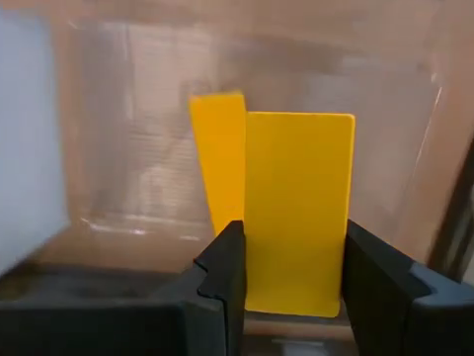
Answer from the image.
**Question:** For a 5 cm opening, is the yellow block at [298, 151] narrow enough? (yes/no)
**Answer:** Yes

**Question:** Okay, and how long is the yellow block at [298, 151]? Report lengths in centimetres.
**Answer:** 5.7

